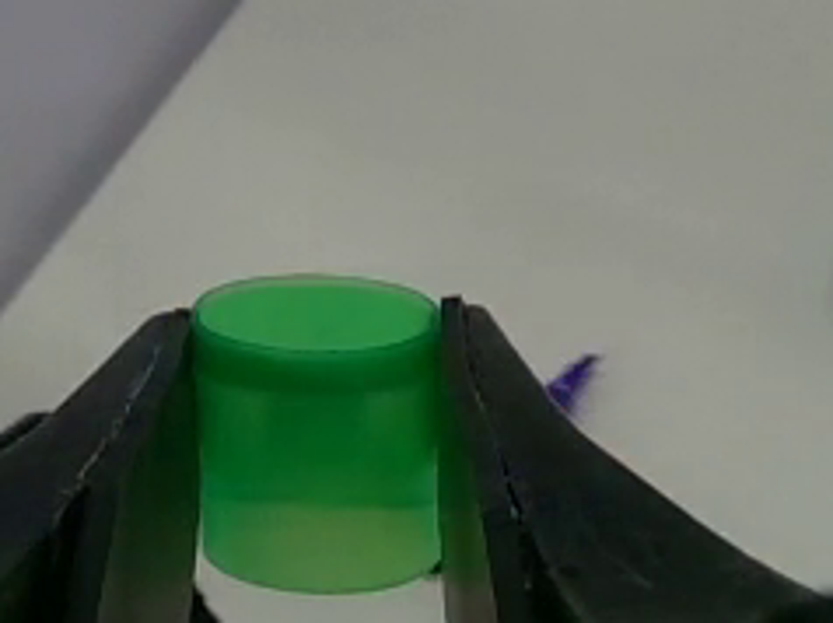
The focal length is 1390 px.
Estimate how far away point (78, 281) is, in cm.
76.9
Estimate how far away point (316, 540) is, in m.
0.137
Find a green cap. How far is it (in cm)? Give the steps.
Location: (313, 365)
Edges: (318, 278), (318, 593)
Apparent size = 593 - 278 = 315 px
Real size ~ 3.2 cm
Distance = focal length * real size / apparent size = 1390 * 3.2 / 315 = 14.1 cm
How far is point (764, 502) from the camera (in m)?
0.448
